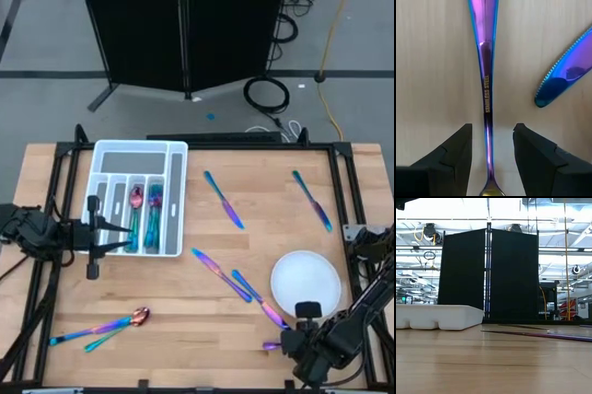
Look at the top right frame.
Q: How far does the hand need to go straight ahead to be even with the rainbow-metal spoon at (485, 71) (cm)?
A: Approximately 0.8 cm
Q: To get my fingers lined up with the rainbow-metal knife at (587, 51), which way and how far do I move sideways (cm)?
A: 5.5 cm right
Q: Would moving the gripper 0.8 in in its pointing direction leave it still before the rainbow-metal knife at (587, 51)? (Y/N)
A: N
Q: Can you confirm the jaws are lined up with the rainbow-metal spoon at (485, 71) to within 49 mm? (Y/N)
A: Y
